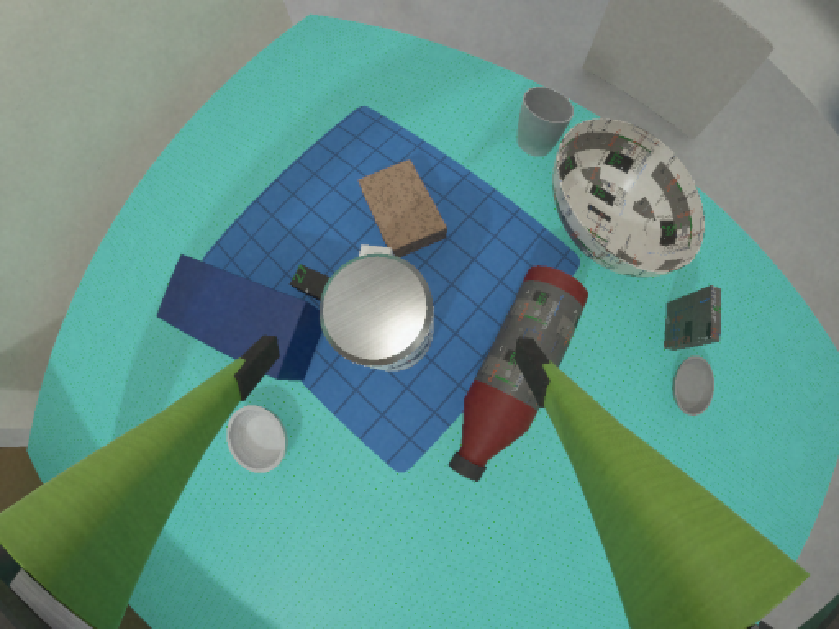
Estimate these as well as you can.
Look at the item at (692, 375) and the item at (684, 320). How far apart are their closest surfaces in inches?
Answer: Approx. 0.5 inches
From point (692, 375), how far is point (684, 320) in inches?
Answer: Approx. 3.0 inches
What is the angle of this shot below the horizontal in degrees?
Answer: Approx. 79 degrees
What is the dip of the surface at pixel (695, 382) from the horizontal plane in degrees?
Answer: Approx. 2 degrees
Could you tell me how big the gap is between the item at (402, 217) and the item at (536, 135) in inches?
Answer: Approx. 5.0 inches
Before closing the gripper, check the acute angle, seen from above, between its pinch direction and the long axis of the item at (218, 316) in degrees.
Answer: Approx. 19 degrees
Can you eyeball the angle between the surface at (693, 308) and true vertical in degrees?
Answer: Approx. 0 degrees
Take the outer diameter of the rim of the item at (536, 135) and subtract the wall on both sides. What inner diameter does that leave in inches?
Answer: Approx. 2.1 inches
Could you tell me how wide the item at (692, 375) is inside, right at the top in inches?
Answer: Approx. 2.4 inches
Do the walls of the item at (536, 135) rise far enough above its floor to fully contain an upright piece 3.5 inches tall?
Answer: No
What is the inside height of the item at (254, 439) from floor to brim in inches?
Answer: Approx. 0.7 inches
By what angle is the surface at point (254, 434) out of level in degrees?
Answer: Approx. 1 degree
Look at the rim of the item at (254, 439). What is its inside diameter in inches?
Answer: Approx. 2.3 inches
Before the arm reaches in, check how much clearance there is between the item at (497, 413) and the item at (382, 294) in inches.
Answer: Approx. 1.8 inches
